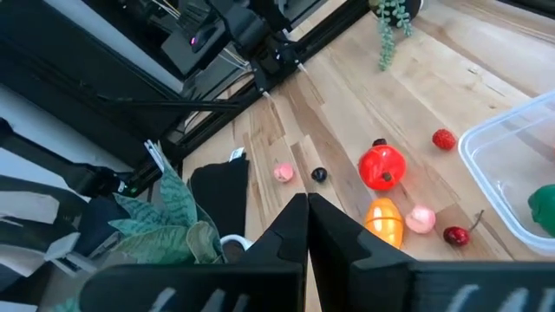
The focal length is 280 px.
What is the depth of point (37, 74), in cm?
58.3
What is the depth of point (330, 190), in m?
0.443
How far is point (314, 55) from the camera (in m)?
0.680
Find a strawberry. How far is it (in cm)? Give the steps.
Position in the image: (444, 139)
Edges: (436, 131), (452, 147)
Span in the image = √((452 - 436)² + (147 - 131)²) = 23 px
Actual span ≈ 2.8 cm
Depth = focal length · actual span / span in the image = 280 · 2.8 / 23 = 34.1 cm
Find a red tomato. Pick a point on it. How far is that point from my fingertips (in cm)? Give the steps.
Where the fingertips would meet: at (310, 204), depth ≈ 10.9 cm
Red tomato: at (382, 165), depth ≈ 36.0 cm
Forward = object depth - fingertip depth = 36.0 - 10.9 = 25.1 cm
Right of the fingertips ≈ 11.7 cm
Down from the fingertips ≈ -0.7 cm
Straight-line distance = √(forward² + right² + down²) = √(25.1² + 11.7² + (-0.7)²) = 27.7 cm
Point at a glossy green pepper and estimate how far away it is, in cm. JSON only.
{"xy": [542, 198], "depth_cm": 24.9}
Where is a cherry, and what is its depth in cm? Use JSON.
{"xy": [455, 234], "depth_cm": 29.4}
